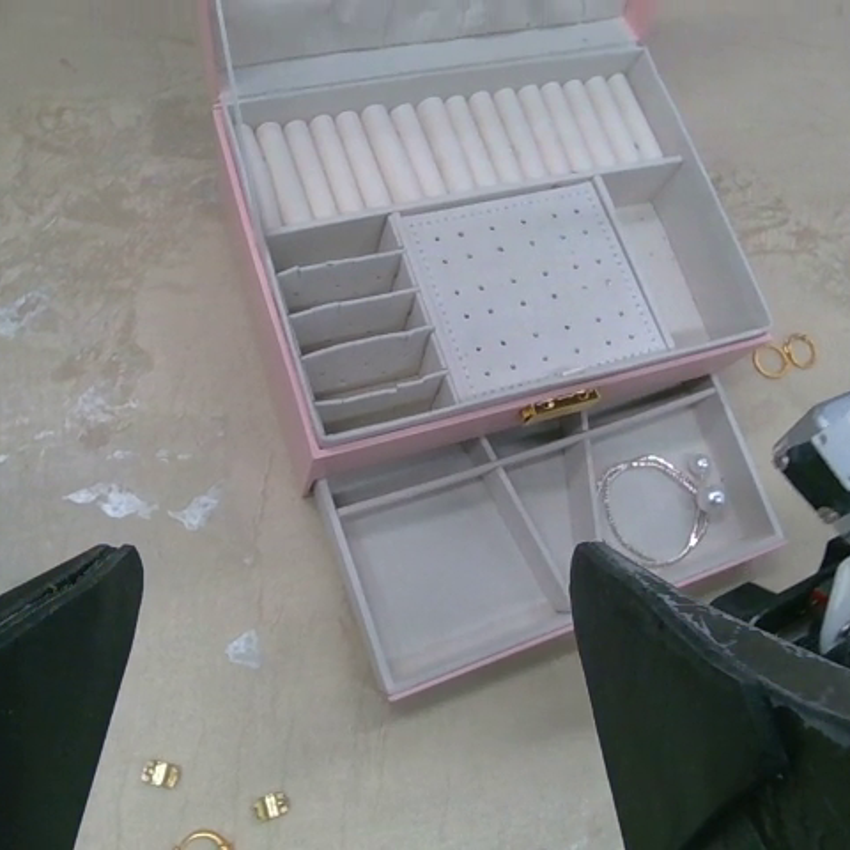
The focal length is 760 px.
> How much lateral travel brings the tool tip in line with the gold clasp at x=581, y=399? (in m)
0.092 m right
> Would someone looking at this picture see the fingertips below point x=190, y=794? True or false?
False
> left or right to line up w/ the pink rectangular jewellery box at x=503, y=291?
Right
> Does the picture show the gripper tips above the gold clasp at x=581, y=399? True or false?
False
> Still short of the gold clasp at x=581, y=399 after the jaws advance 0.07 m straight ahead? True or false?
True
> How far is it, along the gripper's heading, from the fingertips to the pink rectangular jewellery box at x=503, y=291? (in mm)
Roughly 200 mm
